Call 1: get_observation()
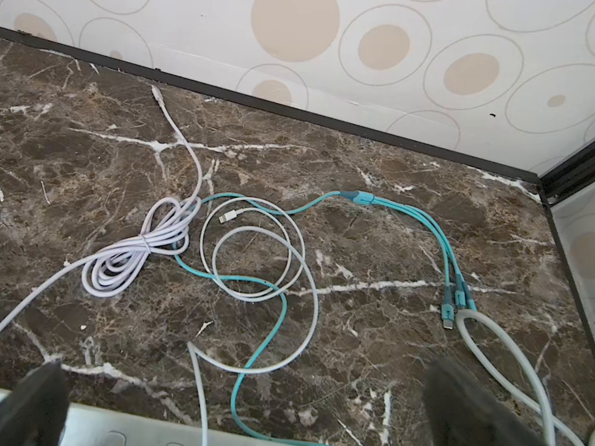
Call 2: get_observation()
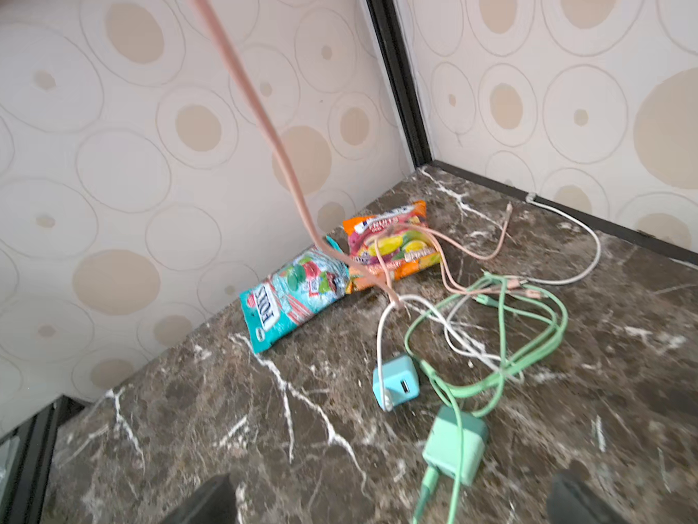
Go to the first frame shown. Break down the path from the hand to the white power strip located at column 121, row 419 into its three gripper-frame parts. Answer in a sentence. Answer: Relative to the jaws and in their own frame, the white power strip located at column 121, row 419 is 86 mm to the left, 171 mm down and 94 mm forward.
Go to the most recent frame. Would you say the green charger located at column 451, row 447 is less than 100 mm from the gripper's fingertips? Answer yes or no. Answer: no
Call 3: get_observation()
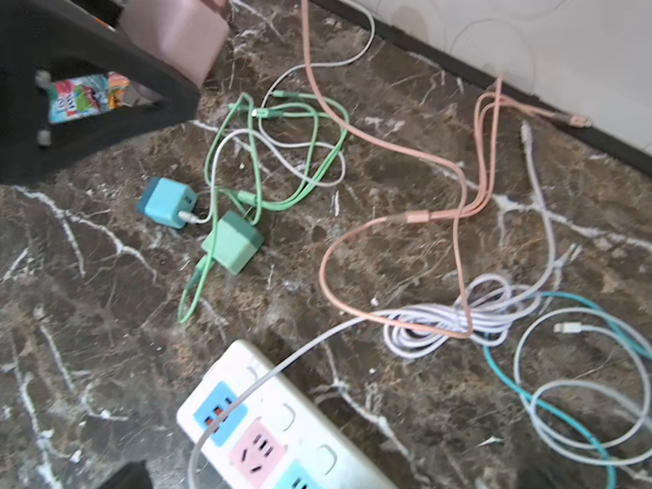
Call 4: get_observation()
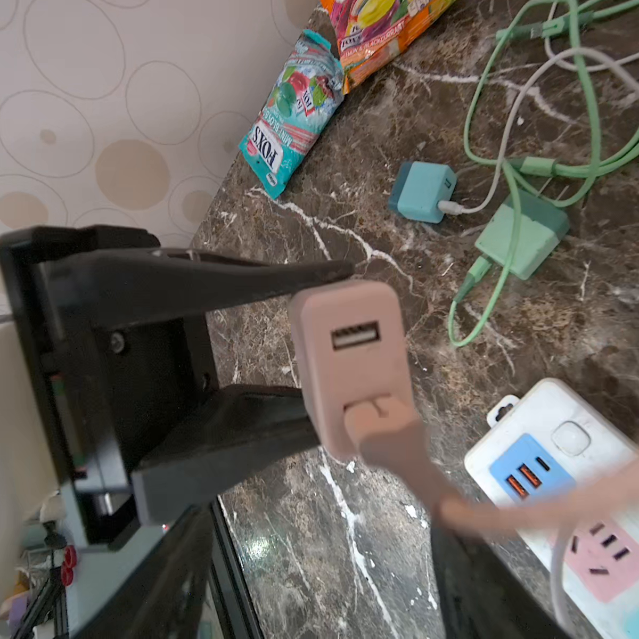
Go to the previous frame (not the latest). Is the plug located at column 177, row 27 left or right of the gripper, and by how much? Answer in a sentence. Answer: With respect to the gripper tips, the lateral displacement of the plug located at column 177, row 27 is 63 mm to the left.
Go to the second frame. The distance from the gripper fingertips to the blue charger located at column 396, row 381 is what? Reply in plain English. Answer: Distance from the fingertips to the blue charger located at column 396, row 381: 242 mm.
